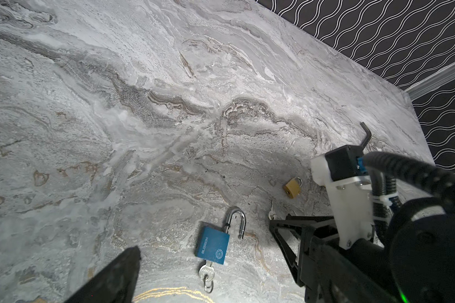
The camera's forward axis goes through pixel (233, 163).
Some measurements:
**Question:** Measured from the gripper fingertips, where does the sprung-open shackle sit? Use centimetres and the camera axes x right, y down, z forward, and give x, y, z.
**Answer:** 1.1, 2.6, 17.8

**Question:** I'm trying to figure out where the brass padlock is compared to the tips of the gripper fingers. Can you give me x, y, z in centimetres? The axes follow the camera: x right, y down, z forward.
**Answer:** 10.8, 0.2, 22.4

